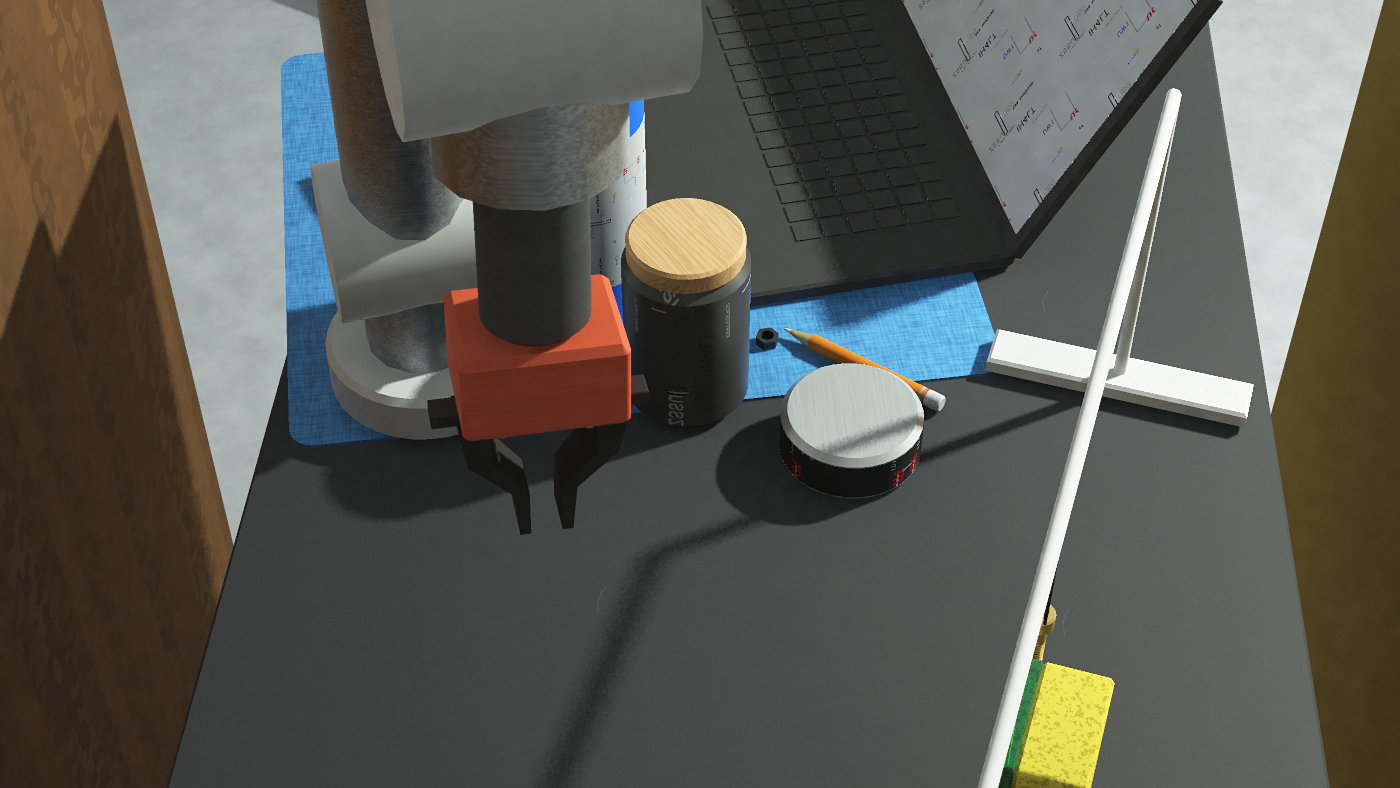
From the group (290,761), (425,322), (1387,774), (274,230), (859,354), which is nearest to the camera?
(290,761)

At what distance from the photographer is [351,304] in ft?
4.070

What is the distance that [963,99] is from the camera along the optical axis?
4.916 ft

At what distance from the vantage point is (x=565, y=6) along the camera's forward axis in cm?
69.9

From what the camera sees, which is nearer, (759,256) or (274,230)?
(759,256)

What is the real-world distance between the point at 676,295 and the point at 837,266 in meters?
0.192

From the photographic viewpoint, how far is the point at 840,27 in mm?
1582

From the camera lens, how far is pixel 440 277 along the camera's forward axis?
1.242 meters

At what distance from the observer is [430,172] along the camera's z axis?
3.908ft

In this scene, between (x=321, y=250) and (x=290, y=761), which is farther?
(x=321, y=250)

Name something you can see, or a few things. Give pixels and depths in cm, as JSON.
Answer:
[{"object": "can", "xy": [851, 430], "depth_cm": 127.8}, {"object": "pen", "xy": [854, 358], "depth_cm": 135.2}]

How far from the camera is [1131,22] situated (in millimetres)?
1359

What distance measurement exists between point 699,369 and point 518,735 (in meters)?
0.247

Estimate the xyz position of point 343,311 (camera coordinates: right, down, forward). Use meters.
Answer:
(-0.203, -0.047, 1.244)

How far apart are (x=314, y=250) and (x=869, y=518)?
1.382 ft

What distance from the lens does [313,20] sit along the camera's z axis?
307.0 cm

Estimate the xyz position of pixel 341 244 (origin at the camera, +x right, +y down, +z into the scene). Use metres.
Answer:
(-0.200, -0.084, 1.220)

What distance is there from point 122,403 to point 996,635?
0.946m
